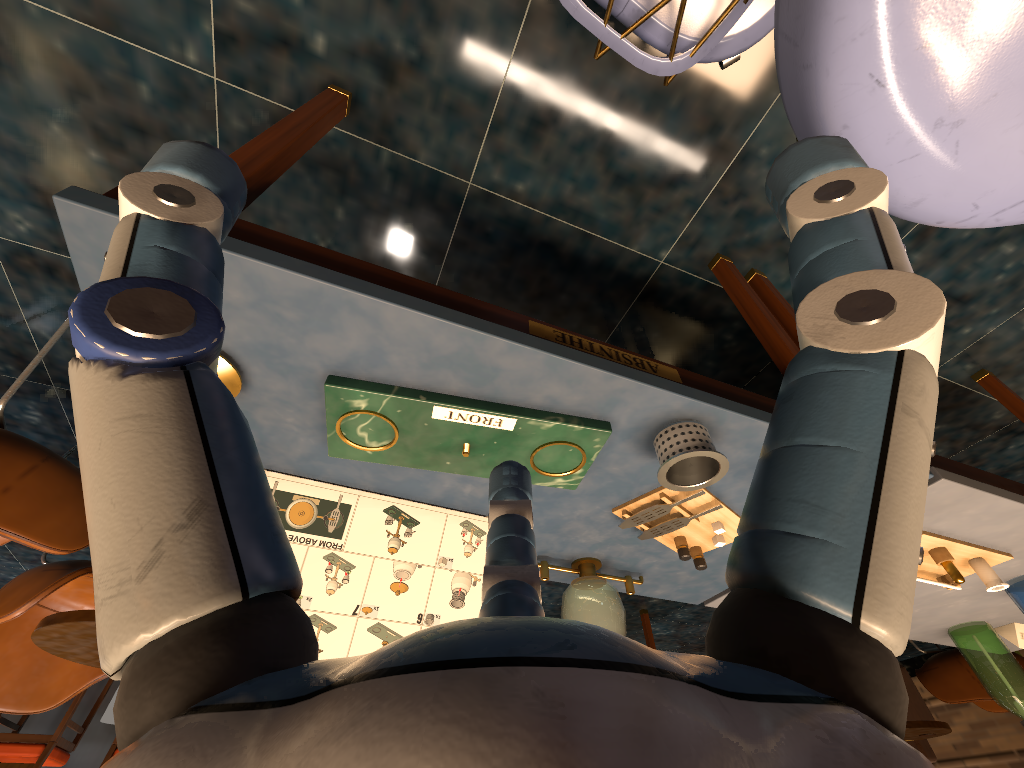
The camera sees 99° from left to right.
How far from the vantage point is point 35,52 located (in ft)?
3.097

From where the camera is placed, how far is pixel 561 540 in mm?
855

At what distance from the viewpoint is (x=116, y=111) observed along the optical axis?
3.349 feet

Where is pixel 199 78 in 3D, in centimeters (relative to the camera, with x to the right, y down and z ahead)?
(-69.9, -68.3, 97.9)

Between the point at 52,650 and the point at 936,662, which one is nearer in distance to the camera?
the point at 52,650

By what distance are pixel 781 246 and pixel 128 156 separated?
5.753 feet

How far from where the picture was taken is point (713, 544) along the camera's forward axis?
0.856m

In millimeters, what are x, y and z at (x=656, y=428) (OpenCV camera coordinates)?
(207, 64, 626)

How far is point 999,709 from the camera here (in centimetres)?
279.5

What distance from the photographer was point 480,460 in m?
0.641

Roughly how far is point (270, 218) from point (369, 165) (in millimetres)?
330

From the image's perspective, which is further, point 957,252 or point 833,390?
point 957,252

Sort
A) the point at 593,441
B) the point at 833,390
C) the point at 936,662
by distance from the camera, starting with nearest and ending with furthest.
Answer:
the point at 833,390, the point at 593,441, the point at 936,662

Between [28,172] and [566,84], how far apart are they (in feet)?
4.475

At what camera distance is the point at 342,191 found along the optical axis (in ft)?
3.776

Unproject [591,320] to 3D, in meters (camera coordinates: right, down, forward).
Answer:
(0.262, -0.210, 1.444)

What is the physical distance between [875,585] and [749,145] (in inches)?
52.20

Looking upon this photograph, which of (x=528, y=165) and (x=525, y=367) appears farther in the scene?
(x=528, y=165)

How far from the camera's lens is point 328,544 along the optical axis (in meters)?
0.684

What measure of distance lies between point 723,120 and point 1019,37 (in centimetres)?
102.9

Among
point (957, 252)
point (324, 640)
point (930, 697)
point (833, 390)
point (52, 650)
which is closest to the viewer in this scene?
point (833, 390)

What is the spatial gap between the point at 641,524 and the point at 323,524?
0.534m

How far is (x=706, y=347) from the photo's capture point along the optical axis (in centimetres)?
152.8
